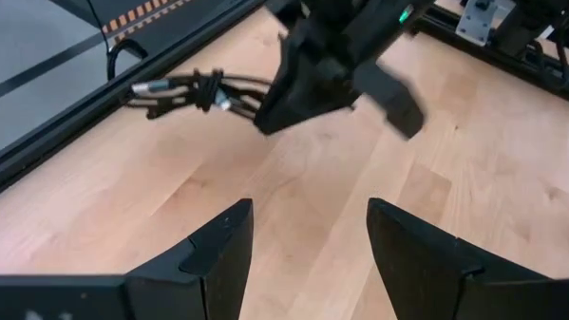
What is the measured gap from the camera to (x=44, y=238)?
0.795 feet

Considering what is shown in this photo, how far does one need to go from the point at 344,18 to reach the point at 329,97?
0.06m

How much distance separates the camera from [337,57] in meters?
0.23

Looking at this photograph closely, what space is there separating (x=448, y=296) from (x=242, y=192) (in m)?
0.24

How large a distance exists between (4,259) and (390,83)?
1.009ft

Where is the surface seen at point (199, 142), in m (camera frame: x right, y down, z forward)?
(-0.088, -0.018, 0.318)

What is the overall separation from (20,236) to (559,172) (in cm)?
57.7

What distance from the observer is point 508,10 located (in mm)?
545

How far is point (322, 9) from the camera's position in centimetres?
21.0

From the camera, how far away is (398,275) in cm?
8.3

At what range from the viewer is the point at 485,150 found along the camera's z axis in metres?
0.39

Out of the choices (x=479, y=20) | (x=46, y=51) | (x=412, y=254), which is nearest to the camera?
(x=412, y=254)

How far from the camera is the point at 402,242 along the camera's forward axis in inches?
3.18

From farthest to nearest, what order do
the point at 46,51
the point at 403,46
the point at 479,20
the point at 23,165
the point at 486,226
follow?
the point at 46,51
the point at 479,20
the point at 403,46
the point at 486,226
the point at 23,165

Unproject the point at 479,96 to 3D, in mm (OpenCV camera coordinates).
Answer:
(281, -92, 445)

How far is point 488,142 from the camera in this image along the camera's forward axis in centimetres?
39.5

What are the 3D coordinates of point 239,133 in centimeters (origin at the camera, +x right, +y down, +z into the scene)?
(-4.9, -2.9, 33.4)

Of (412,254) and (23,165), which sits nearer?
(412,254)

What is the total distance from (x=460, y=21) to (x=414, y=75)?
172mm

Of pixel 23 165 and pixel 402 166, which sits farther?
pixel 402 166

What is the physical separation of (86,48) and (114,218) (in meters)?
1.71

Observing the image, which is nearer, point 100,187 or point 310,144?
point 100,187

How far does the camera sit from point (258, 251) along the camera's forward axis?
0.27 meters
